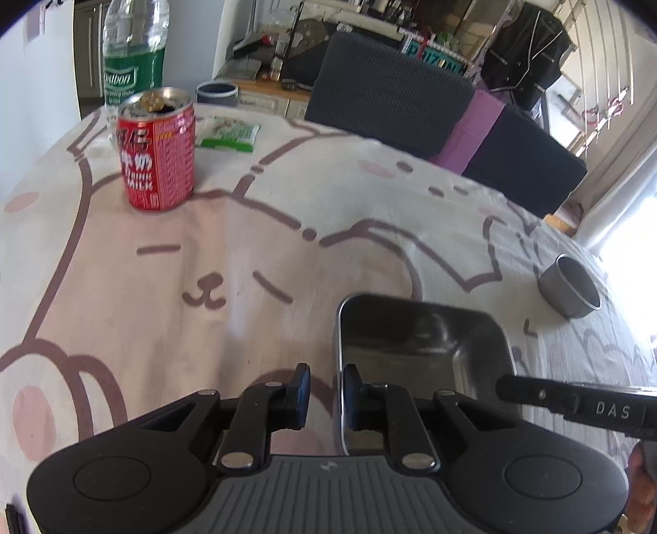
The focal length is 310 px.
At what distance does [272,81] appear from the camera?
1.570 metres

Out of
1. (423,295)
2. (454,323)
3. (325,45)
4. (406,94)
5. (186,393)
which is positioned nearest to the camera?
(186,393)

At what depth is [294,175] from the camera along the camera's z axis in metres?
0.299

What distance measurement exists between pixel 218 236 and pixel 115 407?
0.151 m

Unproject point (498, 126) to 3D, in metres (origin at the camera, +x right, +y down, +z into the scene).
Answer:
(0.512, -0.519, 0.702)

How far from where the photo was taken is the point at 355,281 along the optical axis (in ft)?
0.816

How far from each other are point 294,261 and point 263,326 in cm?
6.3

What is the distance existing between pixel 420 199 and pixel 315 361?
24.6cm

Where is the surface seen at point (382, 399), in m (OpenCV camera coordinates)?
(0.019, 0.034, 0.099)

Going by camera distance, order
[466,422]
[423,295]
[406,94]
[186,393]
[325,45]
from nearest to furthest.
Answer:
[466,422], [186,393], [423,295], [406,94], [325,45]

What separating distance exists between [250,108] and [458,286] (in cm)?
185.4

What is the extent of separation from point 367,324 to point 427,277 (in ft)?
0.338

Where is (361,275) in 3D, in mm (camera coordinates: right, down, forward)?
(29, -21, 254)

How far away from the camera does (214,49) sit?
4.151 ft

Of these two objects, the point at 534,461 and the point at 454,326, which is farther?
the point at 454,326

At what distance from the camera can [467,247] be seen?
12.76 inches

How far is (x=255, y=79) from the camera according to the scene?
5.077ft

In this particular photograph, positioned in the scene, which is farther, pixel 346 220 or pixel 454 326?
pixel 346 220

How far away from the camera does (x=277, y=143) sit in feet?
1.059

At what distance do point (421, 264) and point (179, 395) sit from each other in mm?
234

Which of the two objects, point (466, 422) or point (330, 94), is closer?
point (466, 422)

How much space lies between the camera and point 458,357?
0.722 ft

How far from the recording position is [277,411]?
3.71 inches
